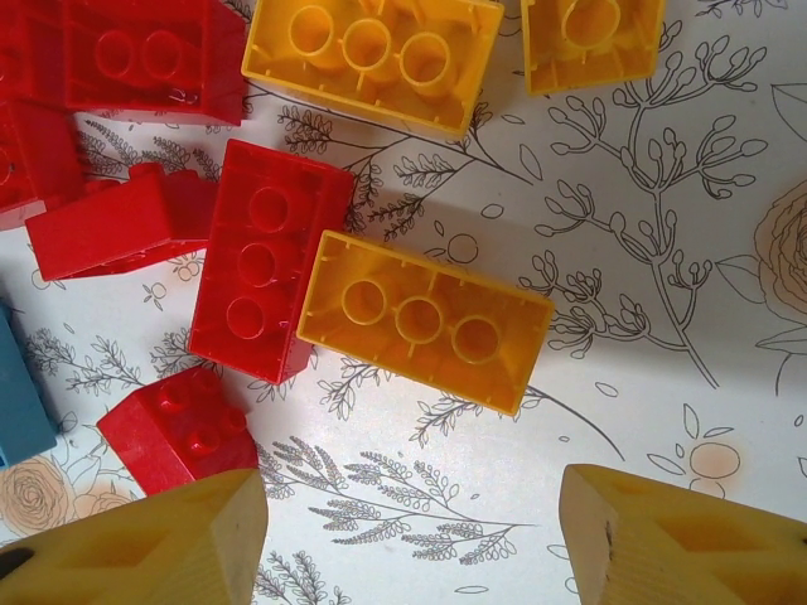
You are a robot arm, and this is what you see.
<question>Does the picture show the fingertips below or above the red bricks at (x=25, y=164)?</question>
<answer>below</answer>
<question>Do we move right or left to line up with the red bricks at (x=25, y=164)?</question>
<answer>left</answer>
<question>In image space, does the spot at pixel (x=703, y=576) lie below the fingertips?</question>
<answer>yes</answer>
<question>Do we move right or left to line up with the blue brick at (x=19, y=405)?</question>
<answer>left</answer>
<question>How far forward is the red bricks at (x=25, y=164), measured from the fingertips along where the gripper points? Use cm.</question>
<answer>8.6</answer>
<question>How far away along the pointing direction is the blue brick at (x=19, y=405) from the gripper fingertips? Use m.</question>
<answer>0.077</answer>
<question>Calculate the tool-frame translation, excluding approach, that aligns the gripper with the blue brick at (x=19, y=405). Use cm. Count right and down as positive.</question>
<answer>(-14.3, 3.8)</answer>
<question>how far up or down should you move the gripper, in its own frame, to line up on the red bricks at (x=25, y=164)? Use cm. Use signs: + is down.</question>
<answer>-4.7</answer>
